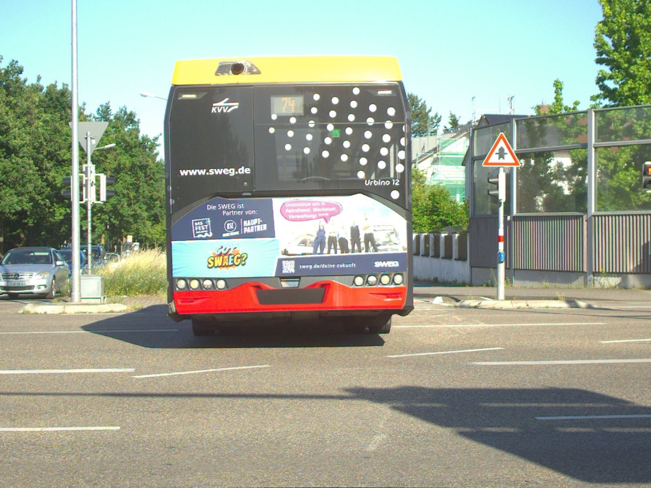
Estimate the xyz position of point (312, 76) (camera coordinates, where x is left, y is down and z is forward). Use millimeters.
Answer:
(131, -1657, 13880)

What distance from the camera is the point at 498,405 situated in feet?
35.4

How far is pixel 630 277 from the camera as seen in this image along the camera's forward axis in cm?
4111

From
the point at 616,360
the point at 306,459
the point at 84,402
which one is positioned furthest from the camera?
the point at 616,360

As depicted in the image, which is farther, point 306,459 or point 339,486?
point 306,459

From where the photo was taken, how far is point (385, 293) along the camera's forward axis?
13.9 meters

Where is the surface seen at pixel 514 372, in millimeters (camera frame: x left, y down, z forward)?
(-1748, 1179, 12858)

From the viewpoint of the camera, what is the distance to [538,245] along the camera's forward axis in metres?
44.5

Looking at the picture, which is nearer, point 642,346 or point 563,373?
point 563,373

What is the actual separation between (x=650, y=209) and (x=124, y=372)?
31279 millimetres

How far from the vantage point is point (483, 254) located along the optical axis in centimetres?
4904

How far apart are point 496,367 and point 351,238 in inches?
75.6

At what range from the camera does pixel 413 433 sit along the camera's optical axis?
964 cm

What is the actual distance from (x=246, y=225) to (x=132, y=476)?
5904 mm

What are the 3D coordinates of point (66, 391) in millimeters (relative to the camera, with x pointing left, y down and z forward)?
(2156, 1223, 11643)

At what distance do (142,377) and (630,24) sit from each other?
32810 mm

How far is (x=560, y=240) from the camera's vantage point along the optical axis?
43.5 meters

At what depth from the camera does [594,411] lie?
10.5 metres

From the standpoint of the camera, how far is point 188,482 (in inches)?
315

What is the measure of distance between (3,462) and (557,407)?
4336 millimetres

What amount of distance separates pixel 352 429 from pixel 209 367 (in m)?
3.93

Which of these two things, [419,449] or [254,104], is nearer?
[419,449]

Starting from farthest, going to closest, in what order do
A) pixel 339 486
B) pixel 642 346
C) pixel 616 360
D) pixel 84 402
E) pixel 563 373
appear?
1. pixel 642 346
2. pixel 616 360
3. pixel 563 373
4. pixel 84 402
5. pixel 339 486
